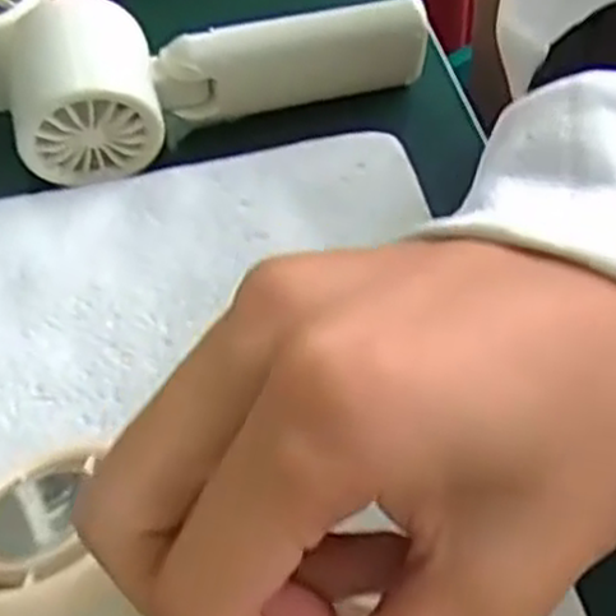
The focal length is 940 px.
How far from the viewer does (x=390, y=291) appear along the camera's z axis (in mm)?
160

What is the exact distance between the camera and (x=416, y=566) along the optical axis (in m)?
0.169

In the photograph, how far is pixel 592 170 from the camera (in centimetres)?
18.6

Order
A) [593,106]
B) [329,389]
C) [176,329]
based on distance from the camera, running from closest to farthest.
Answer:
[329,389], [593,106], [176,329]

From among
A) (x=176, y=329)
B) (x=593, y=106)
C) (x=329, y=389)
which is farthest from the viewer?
(x=176, y=329)

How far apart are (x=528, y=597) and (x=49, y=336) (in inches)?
8.35

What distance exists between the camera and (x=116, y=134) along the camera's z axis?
35.6cm

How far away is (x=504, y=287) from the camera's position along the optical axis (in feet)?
0.549

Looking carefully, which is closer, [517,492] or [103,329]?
[517,492]

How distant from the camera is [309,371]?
0.480 feet

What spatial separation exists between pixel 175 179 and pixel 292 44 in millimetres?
71

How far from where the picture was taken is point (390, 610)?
16.9 cm

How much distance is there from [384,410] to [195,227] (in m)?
0.220

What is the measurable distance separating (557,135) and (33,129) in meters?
0.217

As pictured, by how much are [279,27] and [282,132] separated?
4.2 cm

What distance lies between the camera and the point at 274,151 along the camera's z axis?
0.371 metres

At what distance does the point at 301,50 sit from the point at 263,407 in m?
0.249

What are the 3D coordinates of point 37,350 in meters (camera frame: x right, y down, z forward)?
(-0.092, 0.014, 0.326)

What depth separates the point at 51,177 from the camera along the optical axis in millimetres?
366

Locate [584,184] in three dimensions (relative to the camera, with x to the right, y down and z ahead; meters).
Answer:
(0.055, -0.025, 0.185)

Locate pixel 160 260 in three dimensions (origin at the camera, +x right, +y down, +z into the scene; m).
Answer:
(-0.054, -0.018, 0.344)

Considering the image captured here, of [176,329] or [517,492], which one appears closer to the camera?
[517,492]
